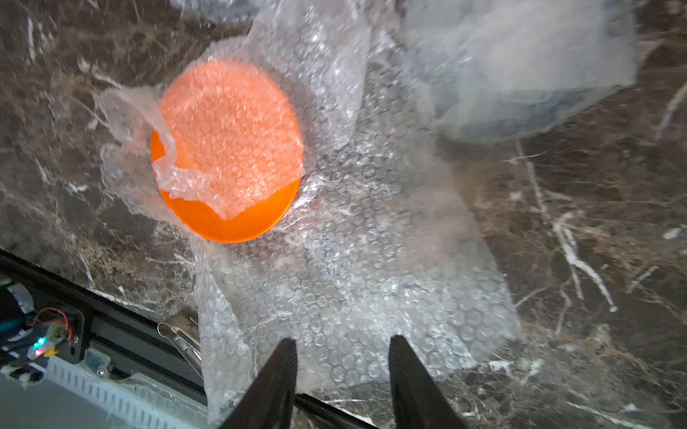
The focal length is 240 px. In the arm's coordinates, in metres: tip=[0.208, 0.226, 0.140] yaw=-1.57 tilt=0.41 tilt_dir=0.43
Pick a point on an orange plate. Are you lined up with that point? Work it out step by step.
Orange plate: at (237, 230)
Going straight down, the gripper lands at: (368, 257)
Offset right in the image ~ -0.123 m
Offset up in the image ~ 0.022 m
Image right, in the arm's axes = (cos(yaw), sin(yaw)) = (cos(-1.57), sin(-1.57)) = (0.001, -1.000)
Image up, in the arm's axes = (-sin(yaw), cos(yaw)) = (1.000, 0.001)
Move = offset right * image right + offset up * image up = -0.123 * (0.001, -1.000) + 0.022 * (1.000, 0.001) = (0.022, 0.123) m
Goal = tip + move = (0.208, 0.226) + (0.022, 0.123) = (0.230, 0.349) m
Distance to move = sqrt(0.022**2 + 0.123**2) = 0.125 m
Lined up (within 0.02 m)? 0.125 >= 0.02, so no
